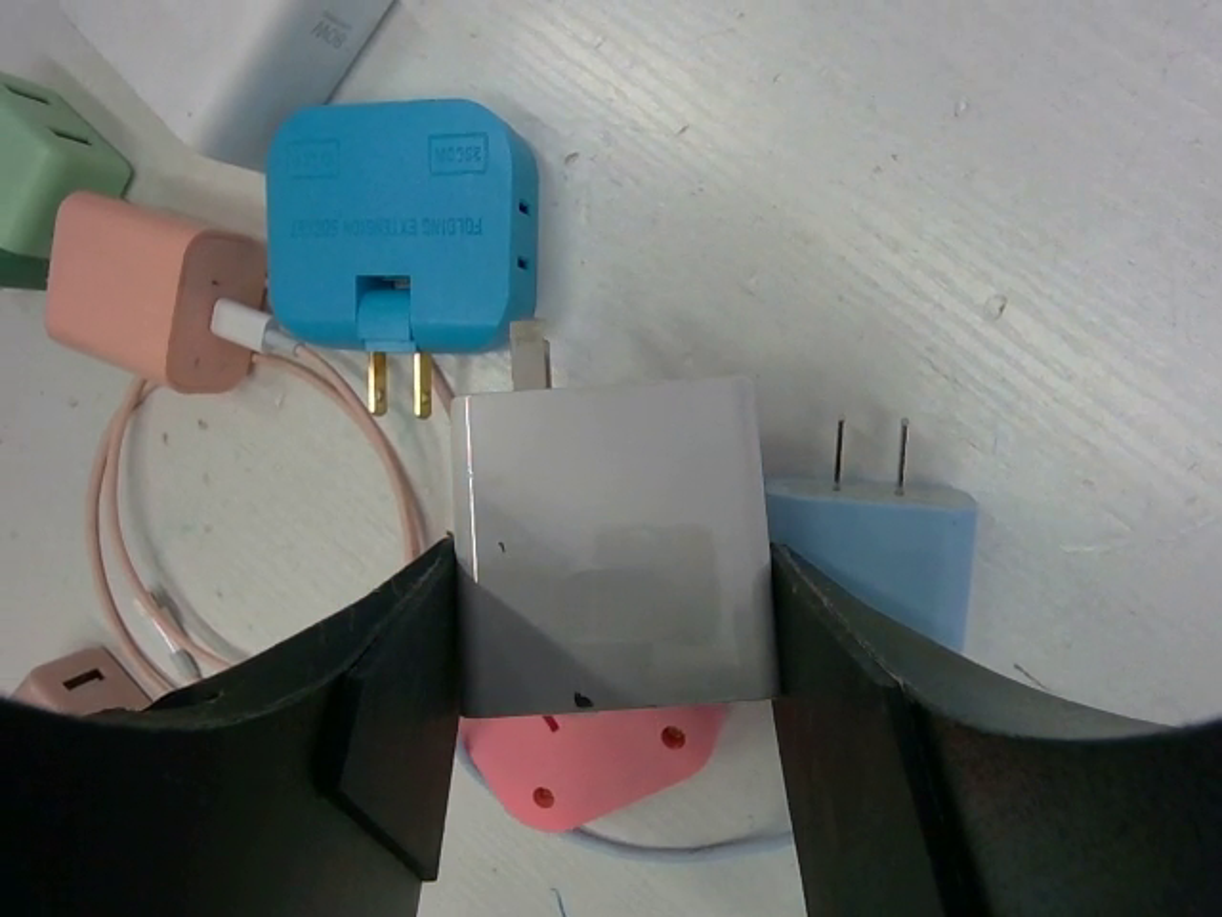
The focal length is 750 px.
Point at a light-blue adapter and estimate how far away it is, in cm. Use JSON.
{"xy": [401, 201], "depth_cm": 17.0}
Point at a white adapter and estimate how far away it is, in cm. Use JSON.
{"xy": [222, 67], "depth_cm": 16.4}
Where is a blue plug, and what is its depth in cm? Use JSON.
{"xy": [898, 543], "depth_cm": 14.5}
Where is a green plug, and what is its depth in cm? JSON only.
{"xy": [52, 157], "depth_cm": 19.1}
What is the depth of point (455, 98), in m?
0.165
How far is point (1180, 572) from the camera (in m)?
0.155
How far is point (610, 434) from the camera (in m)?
0.132
